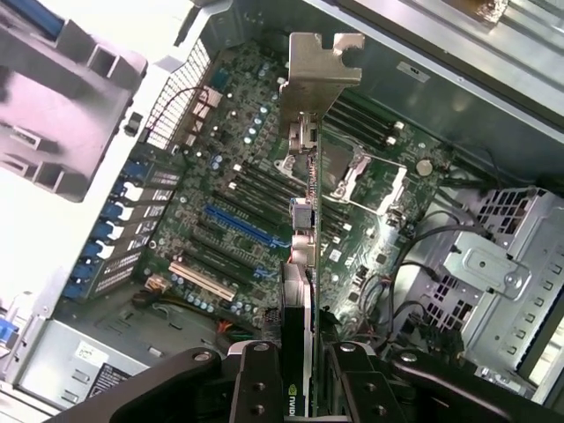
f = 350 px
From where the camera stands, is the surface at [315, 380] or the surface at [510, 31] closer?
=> The surface at [315, 380]
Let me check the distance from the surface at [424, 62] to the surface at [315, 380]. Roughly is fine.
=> 26 centimetres
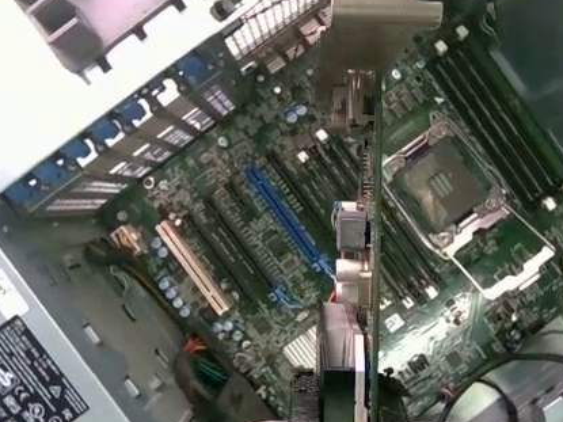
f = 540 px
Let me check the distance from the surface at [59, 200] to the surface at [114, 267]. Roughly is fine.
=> 7 centimetres
